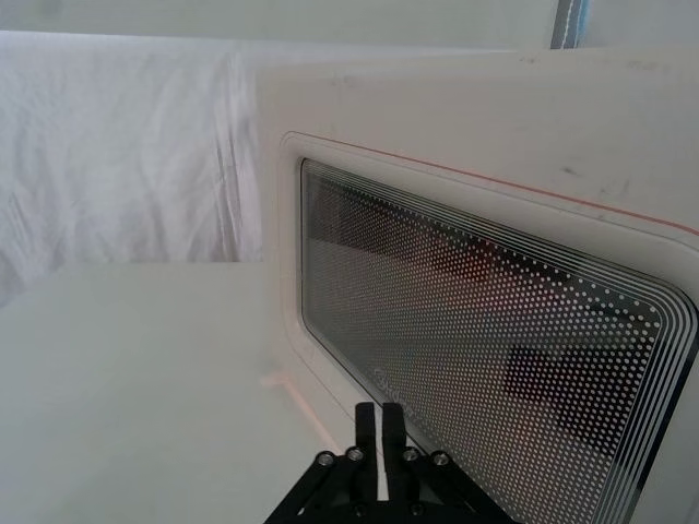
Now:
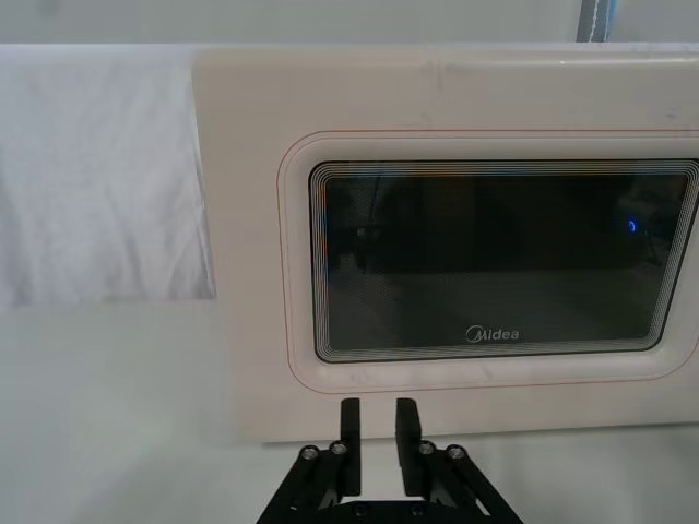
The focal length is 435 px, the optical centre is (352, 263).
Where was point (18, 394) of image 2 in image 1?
[84, 329]
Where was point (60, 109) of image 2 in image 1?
[100, 93]
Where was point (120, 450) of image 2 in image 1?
[177, 366]
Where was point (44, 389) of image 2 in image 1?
[104, 325]
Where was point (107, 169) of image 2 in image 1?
[139, 147]
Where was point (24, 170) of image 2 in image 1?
[66, 146]
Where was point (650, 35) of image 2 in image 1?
[615, 44]
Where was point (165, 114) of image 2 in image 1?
[192, 100]
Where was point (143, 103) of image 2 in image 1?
[173, 90]
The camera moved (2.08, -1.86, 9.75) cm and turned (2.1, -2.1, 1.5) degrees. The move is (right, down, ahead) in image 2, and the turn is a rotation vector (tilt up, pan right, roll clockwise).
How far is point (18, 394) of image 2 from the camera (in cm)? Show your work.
In image 1: (84, 329)
Lens distortion: small
With the camera's turn undone = (84, 329) rotated by (-2.1, 2.1, -1.5) degrees = (106, 351)
Disparity in x = 106 - 18 = 88 px
Pixels from centre = 106 - 352 = -246 px
Depth = (focal length * move right - pixels from centre * move ahead) / disparity = (435 * 2.08 - (-246) * 9.75) / 88 = (904.8 - (-2398.5)) / 88 = 3303.3 / 88 = 37.5 cm
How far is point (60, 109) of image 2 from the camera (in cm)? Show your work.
In image 1: (100, 93)
Lens distortion: small
With the camera's turn undone = (100, 93) rotated by (-2.1, 2.1, -1.5) degrees = (120, 121)
Disparity in x = 120 - 60 = 60 px
Pixels from centre = 120 - 352 = -232 px
Depth = (focal length * move right - pixels from centre * move ahead) / disparity = (435 * 2.08 - (-232) * 9.75) / 60 = (904.8 - (-2262)) / 60 = 3166.8 / 60 = 52.8 cm
